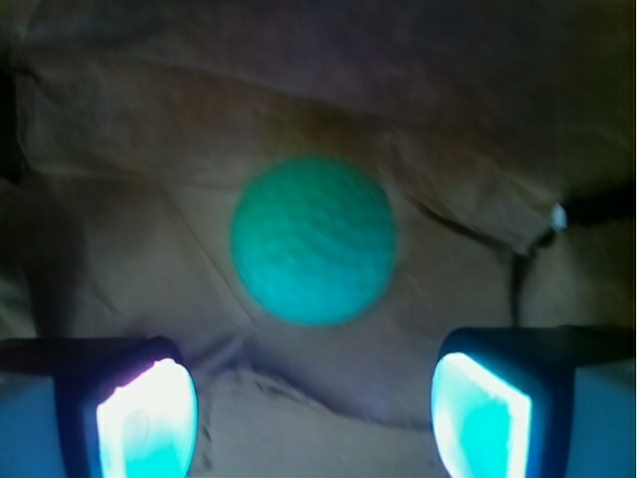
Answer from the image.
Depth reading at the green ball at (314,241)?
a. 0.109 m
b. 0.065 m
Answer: b.
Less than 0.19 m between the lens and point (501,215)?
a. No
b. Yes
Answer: b.
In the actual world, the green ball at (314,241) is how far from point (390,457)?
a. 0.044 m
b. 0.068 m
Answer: b.
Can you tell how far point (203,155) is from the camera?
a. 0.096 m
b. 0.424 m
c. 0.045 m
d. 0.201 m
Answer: a.
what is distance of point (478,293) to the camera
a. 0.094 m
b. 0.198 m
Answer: a.
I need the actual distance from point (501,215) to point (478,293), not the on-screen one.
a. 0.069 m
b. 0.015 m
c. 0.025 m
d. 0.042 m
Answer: c.
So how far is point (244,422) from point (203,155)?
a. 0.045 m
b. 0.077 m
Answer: b.
